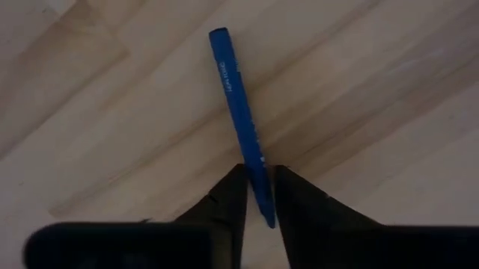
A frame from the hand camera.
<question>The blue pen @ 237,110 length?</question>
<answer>85 mm</answer>
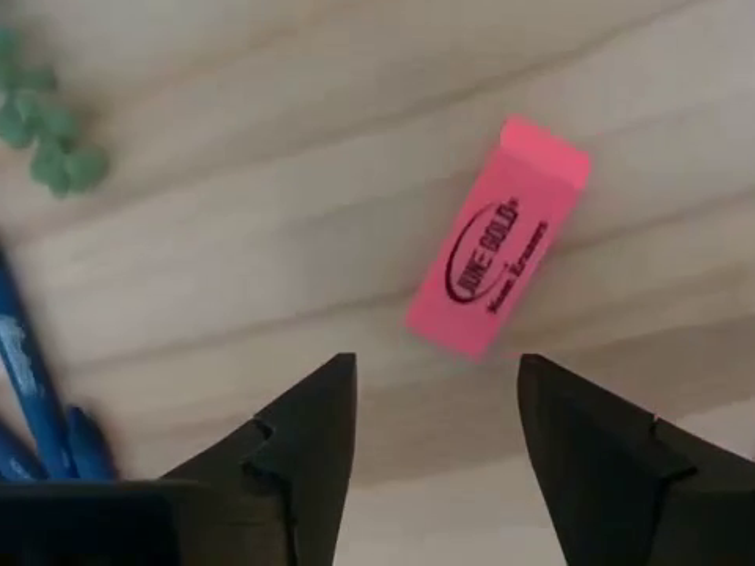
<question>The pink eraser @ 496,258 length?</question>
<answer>51 mm</answer>
